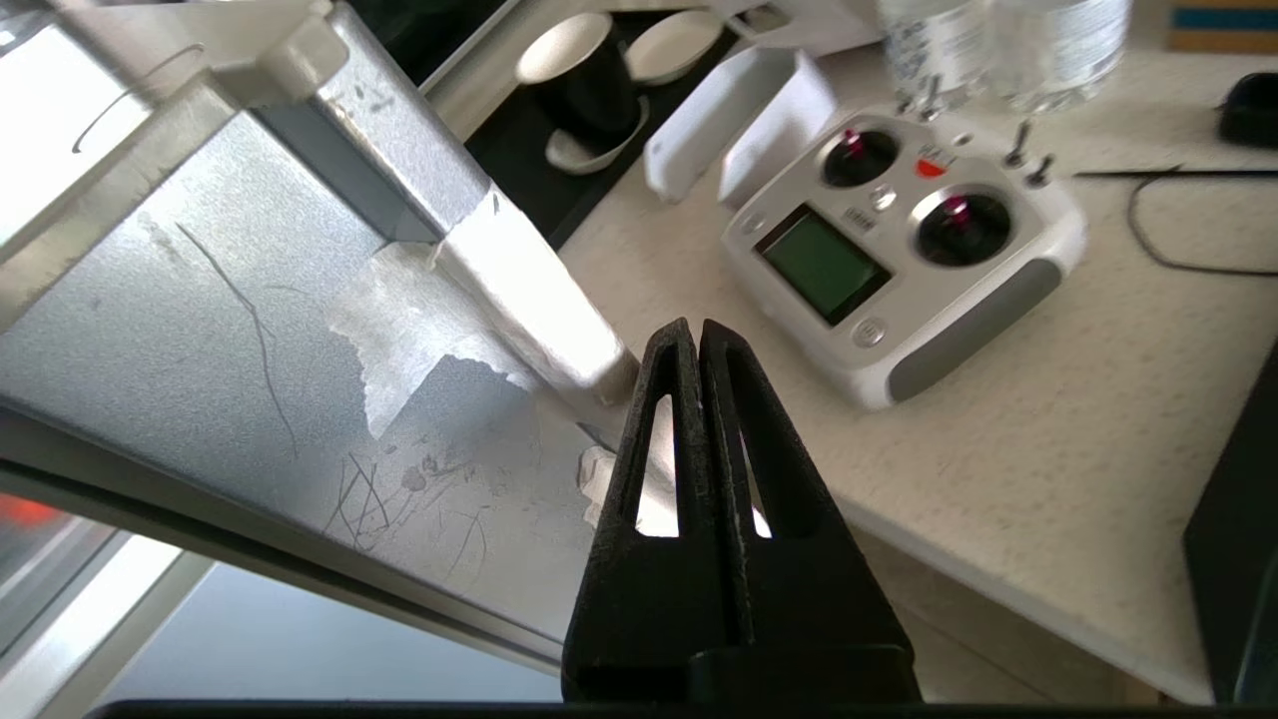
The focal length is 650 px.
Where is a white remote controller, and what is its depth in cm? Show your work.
Pixel: (907, 238)
Endpoints: (787, 332), (1023, 146)
Size in pixels = √((1023 - 787)² + (332 - 146)²) = 300 px
Actual size ≈ 17.1 cm
Distance from the camera = focal length × actual size / size in pixels = 650 × 17.1 / 300 = 37.1 cm
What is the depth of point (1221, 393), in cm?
31.1
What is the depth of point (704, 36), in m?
0.674
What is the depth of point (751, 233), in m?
0.438
